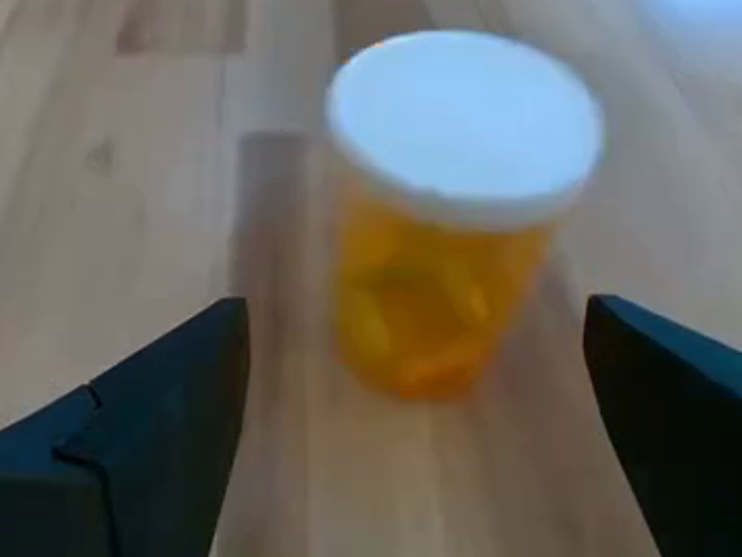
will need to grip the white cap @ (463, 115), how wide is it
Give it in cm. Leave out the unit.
4.5
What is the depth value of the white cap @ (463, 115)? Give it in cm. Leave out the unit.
11.4
